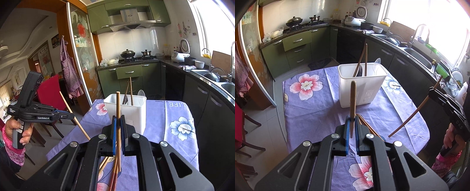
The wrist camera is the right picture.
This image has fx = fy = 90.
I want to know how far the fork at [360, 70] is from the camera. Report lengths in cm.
27.1 centimeters

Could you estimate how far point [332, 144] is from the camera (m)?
0.070 meters

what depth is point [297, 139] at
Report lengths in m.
0.244 meters

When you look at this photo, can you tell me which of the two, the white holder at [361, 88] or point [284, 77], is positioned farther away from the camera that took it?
point [284, 77]

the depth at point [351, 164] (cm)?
22.3 centimeters

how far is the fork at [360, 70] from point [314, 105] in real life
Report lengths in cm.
21.6 centimeters

